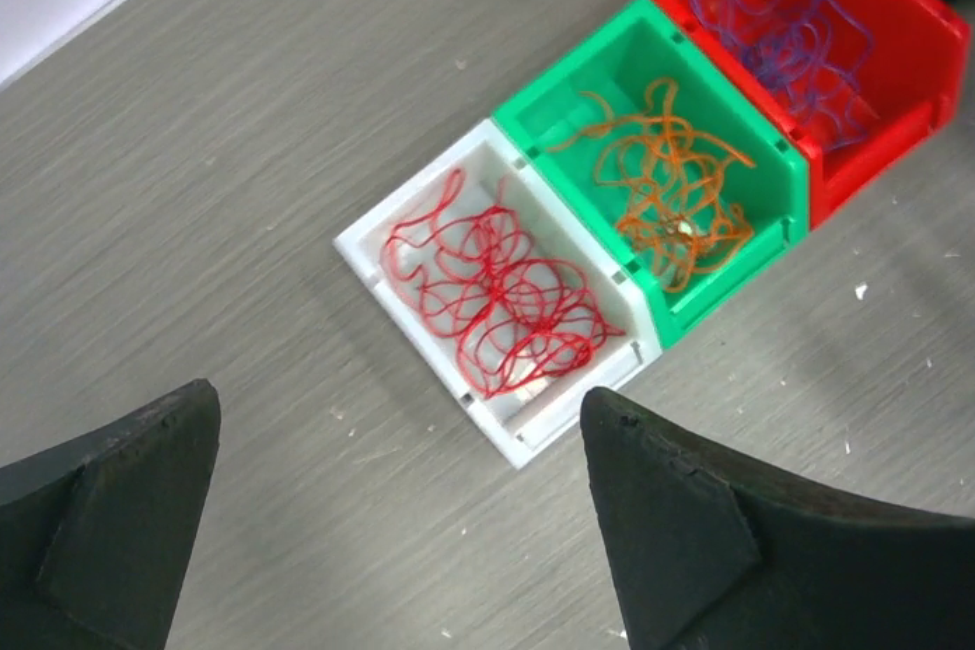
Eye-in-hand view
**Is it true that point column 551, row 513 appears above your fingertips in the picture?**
No.

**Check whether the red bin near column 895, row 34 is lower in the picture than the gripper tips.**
No.

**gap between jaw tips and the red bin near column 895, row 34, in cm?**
42.5 cm from the fingertips.

